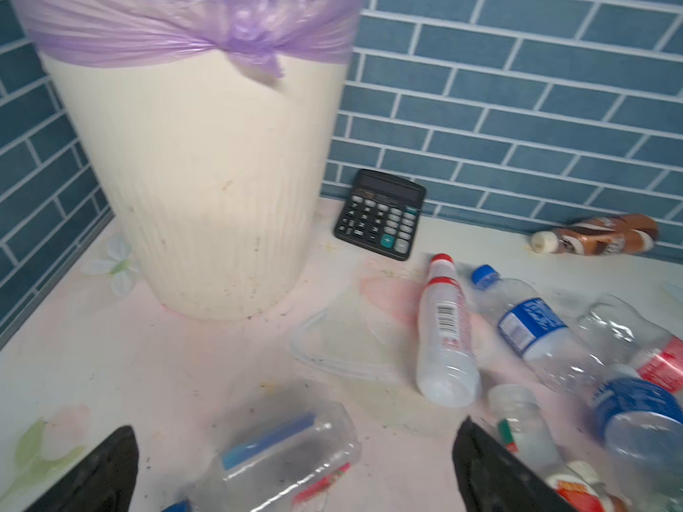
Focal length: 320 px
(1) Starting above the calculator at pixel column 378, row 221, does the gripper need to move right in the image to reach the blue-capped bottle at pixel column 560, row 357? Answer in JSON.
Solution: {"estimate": "yes"}
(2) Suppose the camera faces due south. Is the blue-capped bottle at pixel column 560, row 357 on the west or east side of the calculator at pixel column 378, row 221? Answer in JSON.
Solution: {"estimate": "west"}
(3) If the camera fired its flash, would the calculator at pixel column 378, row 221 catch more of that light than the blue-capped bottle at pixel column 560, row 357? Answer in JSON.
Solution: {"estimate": "no"}
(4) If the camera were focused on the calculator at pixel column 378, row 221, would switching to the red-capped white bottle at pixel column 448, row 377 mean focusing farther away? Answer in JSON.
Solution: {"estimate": "no"}
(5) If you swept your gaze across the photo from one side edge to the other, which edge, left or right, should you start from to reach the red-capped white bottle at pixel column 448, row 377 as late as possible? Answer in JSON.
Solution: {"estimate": "left"}
